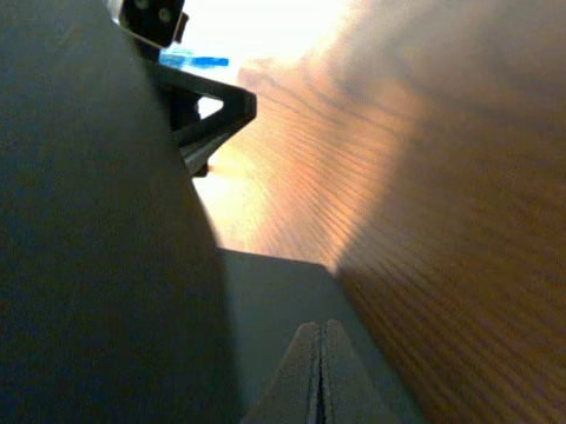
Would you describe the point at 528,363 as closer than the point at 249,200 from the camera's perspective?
Yes

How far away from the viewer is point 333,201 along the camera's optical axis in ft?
0.999

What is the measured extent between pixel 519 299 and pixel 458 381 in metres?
0.047

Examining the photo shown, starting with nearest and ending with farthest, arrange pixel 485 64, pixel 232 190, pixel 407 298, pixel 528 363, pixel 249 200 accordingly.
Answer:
pixel 528 363
pixel 485 64
pixel 407 298
pixel 249 200
pixel 232 190

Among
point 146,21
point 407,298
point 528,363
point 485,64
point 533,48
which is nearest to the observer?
point 528,363

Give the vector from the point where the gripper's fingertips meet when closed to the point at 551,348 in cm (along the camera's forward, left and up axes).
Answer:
(3.0, -8.5, -1.3)

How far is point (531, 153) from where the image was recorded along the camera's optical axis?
14.5 centimetres

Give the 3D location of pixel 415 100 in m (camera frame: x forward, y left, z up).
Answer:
(0.225, -0.081, 0.068)

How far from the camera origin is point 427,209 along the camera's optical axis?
19.7 cm

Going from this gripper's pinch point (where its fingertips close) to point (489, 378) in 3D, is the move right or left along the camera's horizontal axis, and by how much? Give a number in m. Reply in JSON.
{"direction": "right", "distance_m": 0.074}

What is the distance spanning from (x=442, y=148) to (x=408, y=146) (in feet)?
0.100

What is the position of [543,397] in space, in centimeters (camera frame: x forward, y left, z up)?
(12.4, -9.0, -6.4)

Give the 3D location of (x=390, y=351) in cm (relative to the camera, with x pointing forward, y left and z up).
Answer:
(20.5, -5.9, -7.6)

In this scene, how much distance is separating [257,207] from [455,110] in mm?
347

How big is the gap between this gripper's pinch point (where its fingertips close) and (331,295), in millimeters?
163

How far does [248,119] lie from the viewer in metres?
0.222

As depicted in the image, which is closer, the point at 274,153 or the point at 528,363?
the point at 528,363

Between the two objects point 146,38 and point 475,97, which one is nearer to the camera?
point 475,97

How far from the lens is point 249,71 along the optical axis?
759mm

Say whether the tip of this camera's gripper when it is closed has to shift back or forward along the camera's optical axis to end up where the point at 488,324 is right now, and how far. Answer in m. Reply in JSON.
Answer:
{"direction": "forward", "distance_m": 0.055}

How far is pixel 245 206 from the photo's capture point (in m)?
0.577

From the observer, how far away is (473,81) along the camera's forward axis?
18.2 centimetres

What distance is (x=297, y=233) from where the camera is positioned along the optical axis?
0.363 m

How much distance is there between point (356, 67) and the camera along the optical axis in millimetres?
311

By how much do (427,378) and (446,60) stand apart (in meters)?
0.168

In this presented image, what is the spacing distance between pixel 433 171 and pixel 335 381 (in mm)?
159

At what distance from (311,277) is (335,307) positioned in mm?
31
